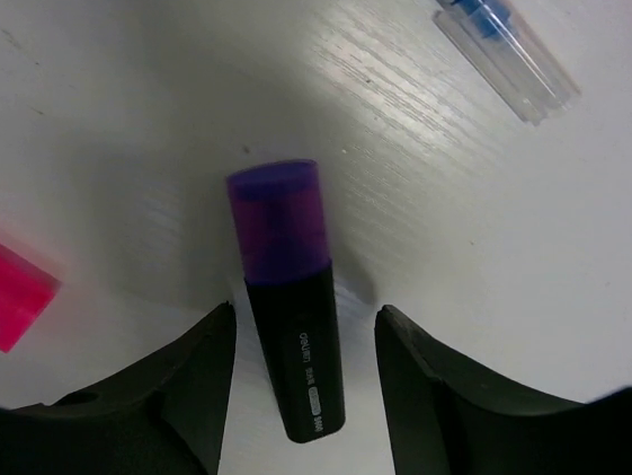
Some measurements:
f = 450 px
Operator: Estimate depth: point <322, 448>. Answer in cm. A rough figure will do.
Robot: Around 19 cm.
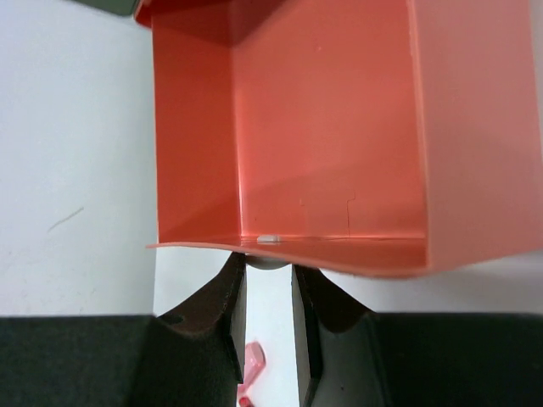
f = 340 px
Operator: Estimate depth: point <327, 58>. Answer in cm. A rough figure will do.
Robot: Around 16 cm.
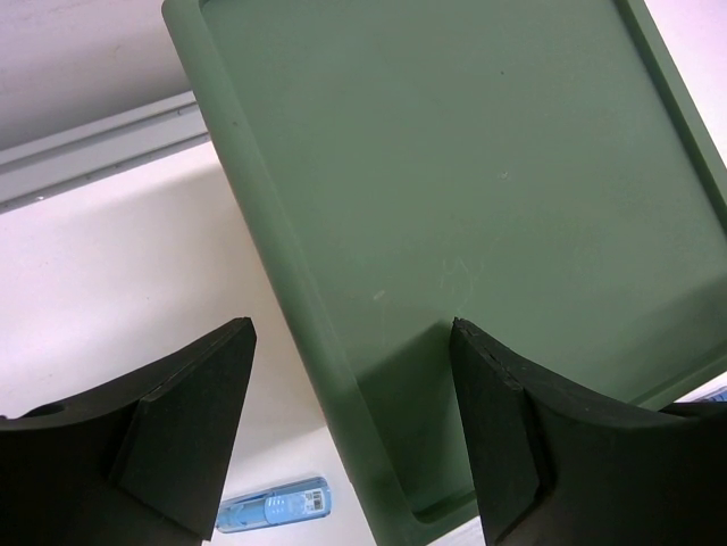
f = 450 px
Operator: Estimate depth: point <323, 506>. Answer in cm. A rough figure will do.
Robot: Around 33 cm.
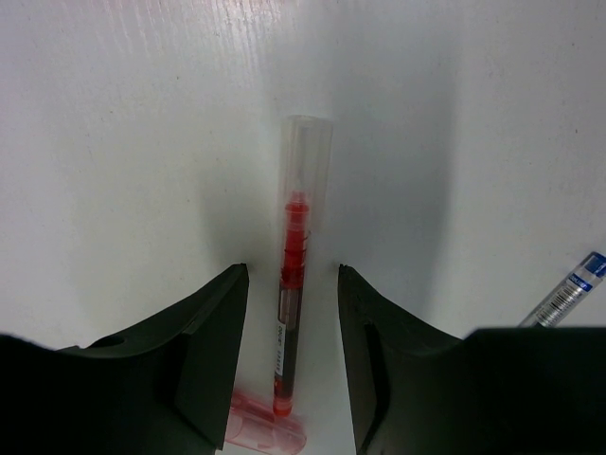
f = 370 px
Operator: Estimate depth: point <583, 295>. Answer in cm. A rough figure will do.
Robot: Around 15 cm.
